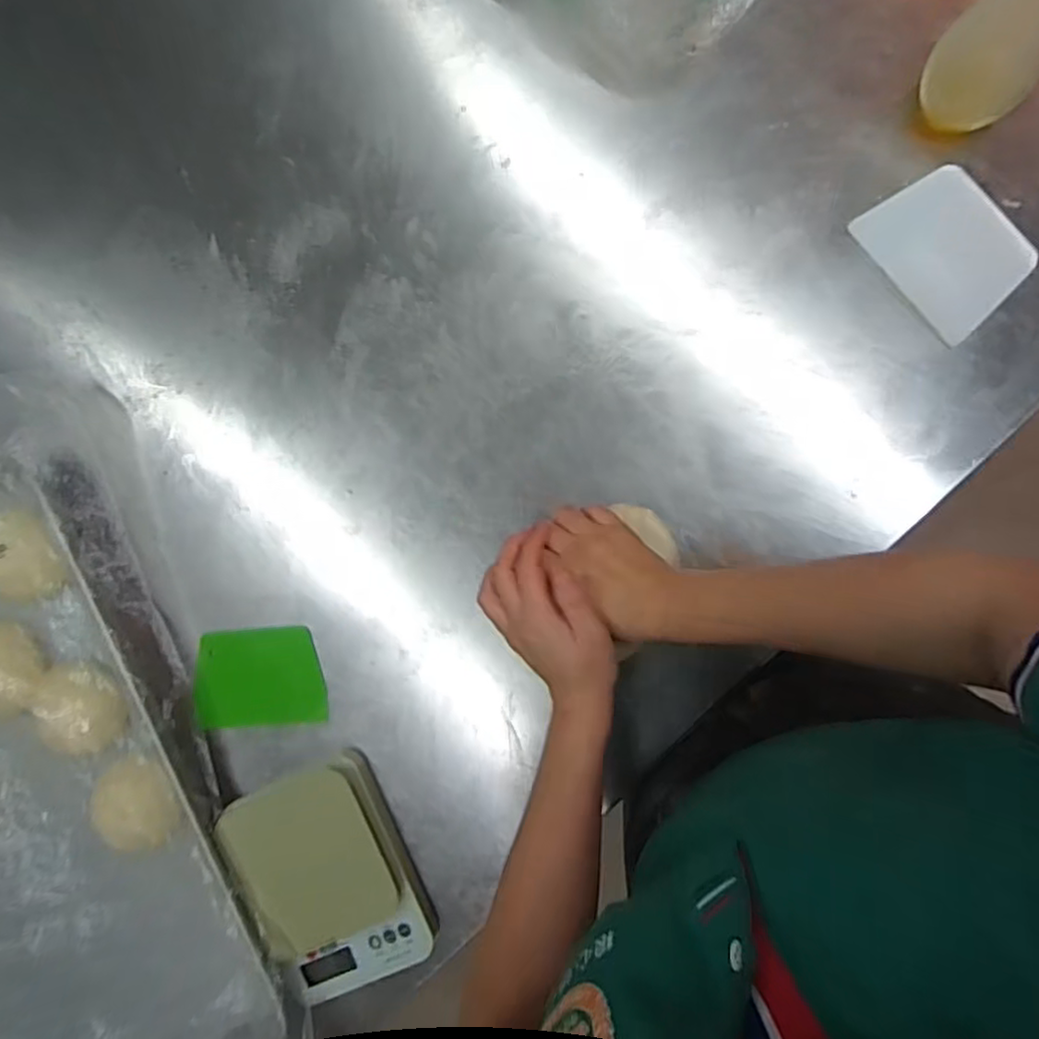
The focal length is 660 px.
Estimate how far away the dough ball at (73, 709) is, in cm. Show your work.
Edges: (29, 709), (128, 709)
Actual span ≈ 9.2 cm
Span in the image = 128 - 29 = 99 px
Distance = focal length × actual span / span in the image = 660 × 9.2 / 99 = 61.3 cm
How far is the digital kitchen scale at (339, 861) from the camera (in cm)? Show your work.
Edges: (281, 777), (373, 982)
Actual span ≈ 20.4 cm
Span in the image = √((373 - 281)² + (982 - 777)²) = 225 px
Distance = focal length × actual span / span in the image = 660 × 20.4 / 225 = 59.8 cm
